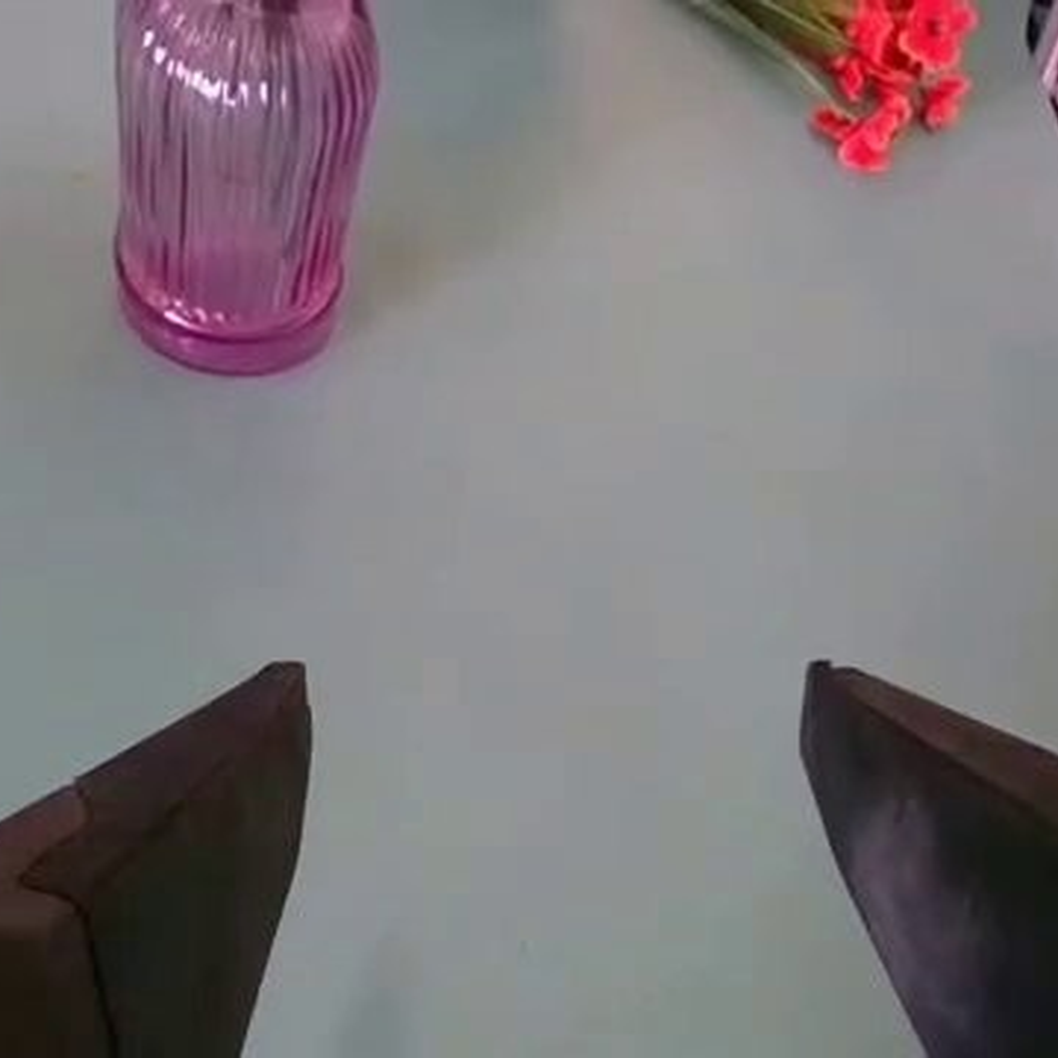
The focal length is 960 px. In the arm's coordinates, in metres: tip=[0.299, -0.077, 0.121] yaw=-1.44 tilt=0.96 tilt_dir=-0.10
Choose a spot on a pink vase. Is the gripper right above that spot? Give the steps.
Pink vase: pixel (245, 72)
Where the gripper would land: (350, 920)
Offset right in the picture ≈ -0.054 m
Offset up in the picture ≈ 0.152 m
Picture right, in the arm's axes = (cos(yaw), sin(yaw)) = (cos(-1.44), sin(-1.44)) = (0.130, -0.991)
Picture up, in the arm's axes = (-sin(yaw), cos(yaw)) = (0.991, 0.130)
Move = offset right × picture right + offset up × picture up = -0.054 × (0.130, -0.991) + 0.152 × (0.991, 0.130) = (0.144, 0.073) m
Goal = tip + move = (0.299, -0.077) + (0.144, 0.073) = (0.443, -0.004) m
Distance to move = √(0.144² + 0.073²) = 0.161 m
Lined up (within 0.02 m)? 0.161 ≥ 0.02, so no
